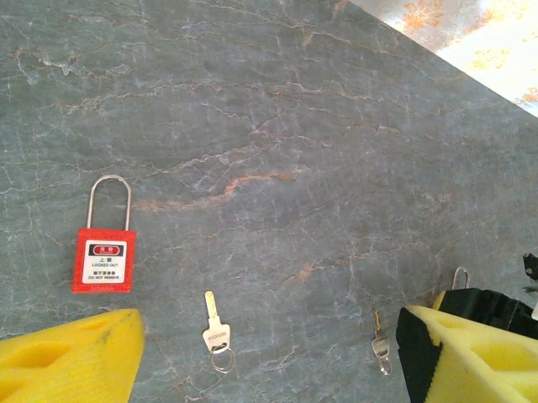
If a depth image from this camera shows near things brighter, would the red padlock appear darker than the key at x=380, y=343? no
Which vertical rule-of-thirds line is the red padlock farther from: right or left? right
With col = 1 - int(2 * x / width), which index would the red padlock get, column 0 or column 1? column 1
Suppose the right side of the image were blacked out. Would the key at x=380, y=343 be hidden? yes
